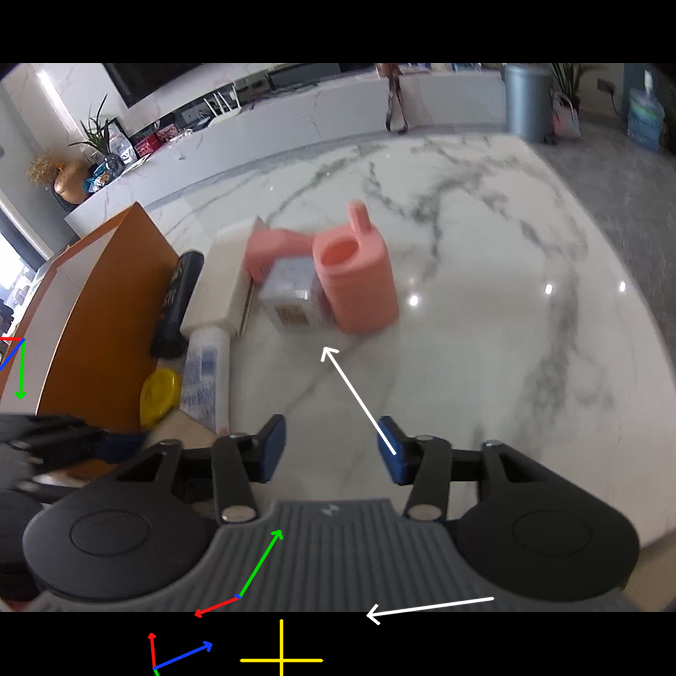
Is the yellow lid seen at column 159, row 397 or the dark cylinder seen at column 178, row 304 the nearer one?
the yellow lid
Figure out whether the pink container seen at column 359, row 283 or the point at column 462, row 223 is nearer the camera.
the pink container seen at column 359, row 283
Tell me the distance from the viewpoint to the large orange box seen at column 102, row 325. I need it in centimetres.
~21 centimeters
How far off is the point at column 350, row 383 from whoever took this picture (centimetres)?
~21 centimeters
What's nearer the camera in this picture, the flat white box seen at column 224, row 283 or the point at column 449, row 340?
the point at column 449, row 340
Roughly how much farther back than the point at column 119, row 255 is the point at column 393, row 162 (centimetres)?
~11 centimeters
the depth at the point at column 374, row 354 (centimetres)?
~21 centimeters
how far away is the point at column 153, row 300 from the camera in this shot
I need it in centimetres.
~29 centimeters
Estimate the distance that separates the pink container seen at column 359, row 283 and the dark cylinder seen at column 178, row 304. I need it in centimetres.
~19 centimeters
